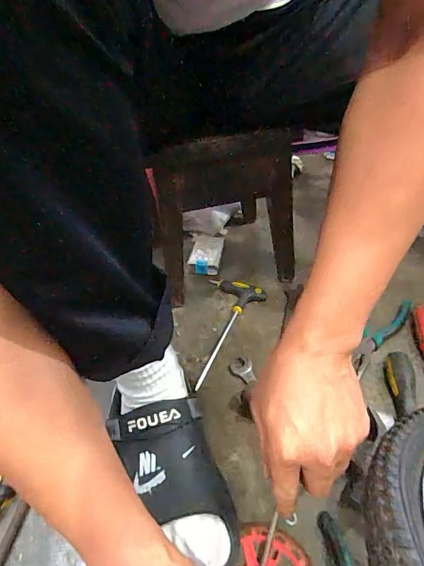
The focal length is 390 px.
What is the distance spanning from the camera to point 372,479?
301 mm

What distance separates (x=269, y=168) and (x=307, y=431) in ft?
1.164

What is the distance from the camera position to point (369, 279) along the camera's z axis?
301 mm

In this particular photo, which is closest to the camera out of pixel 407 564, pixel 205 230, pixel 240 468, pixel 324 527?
pixel 407 564

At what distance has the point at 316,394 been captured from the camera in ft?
1.011

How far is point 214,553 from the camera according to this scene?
347 millimetres

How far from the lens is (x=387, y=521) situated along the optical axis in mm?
264

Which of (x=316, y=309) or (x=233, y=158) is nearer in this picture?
(x=316, y=309)

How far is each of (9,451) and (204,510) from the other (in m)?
0.203

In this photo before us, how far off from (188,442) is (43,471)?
170mm

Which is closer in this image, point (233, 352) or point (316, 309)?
point (316, 309)

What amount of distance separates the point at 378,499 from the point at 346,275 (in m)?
0.161

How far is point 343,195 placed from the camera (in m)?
0.293

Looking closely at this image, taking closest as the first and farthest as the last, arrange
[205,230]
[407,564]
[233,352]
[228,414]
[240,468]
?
[407,564]
[240,468]
[228,414]
[233,352]
[205,230]

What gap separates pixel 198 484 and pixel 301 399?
0.150 meters

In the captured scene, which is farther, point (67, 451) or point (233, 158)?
point (233, 158)

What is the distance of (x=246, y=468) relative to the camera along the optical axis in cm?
45.4

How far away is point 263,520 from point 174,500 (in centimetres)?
10.5

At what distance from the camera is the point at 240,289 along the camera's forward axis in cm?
64.5

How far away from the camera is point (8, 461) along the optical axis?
248 mm

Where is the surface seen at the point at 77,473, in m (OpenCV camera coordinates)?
(-0.088, 0.125, 0.261)

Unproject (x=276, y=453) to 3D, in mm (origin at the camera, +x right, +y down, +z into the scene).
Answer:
(50, 131, 304)

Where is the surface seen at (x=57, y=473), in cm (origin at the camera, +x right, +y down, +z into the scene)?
(-9.9, 12.2, 25.5)
